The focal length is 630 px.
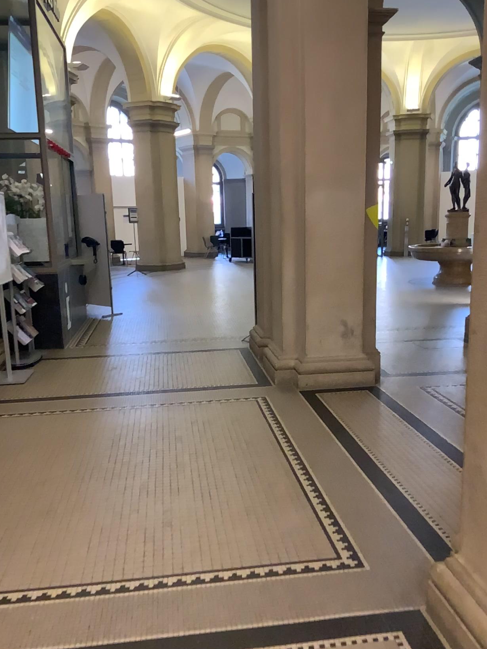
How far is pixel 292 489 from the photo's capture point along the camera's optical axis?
3.55m

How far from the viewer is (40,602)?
8.42 feet

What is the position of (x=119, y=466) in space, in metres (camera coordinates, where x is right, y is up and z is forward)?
(-0.78, -0.89, 3.96)

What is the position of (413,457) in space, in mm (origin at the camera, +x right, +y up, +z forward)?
(1080, -842, 3970)

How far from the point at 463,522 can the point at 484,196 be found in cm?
111

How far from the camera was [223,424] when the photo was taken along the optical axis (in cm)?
466

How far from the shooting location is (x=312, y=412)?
16.1ft

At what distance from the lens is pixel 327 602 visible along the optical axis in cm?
250

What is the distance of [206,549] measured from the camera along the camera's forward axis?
2.94 m

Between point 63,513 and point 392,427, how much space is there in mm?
2370

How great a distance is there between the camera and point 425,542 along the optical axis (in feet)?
9.64

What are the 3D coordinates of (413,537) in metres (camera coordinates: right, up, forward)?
(0.82, -1.02, 2.99)

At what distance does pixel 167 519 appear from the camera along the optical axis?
3.24 meters

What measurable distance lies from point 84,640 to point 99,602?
233 millimetres

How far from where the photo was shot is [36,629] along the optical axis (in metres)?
2.40
